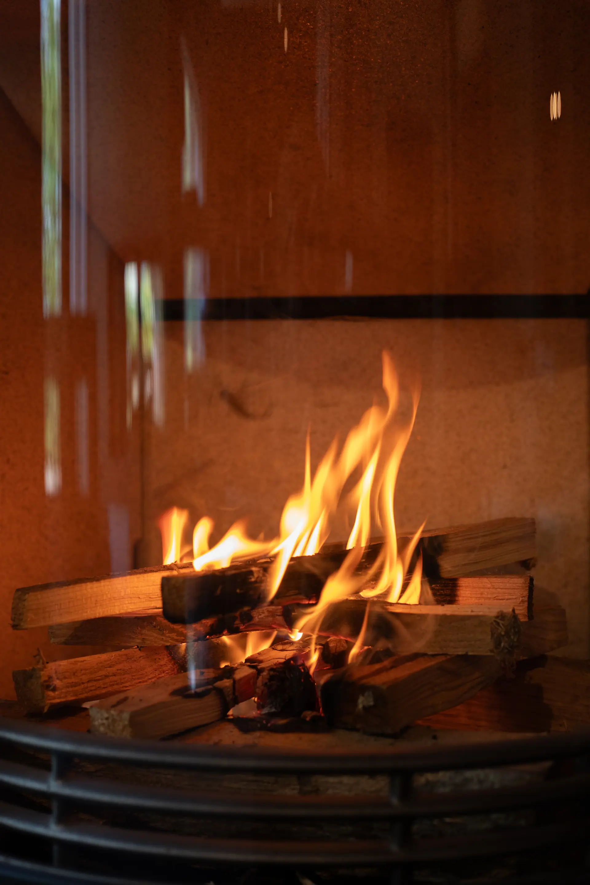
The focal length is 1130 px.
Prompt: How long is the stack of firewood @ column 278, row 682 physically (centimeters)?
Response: 29.9 cm

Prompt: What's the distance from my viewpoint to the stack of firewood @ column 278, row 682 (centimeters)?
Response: 59.0 cm

